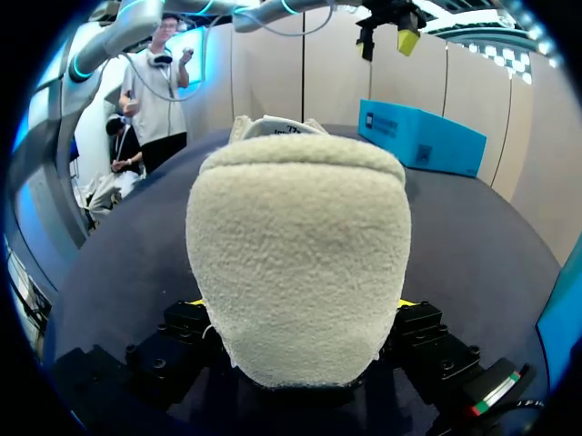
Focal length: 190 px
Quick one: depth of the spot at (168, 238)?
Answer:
186 millimeters
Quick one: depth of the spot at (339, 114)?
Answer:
1528 millimeters
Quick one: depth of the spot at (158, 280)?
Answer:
140 millimeters
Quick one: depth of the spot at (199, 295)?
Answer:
134 millimeters
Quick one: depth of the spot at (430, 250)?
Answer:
178 millimeters
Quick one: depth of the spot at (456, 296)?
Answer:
128 millimeters
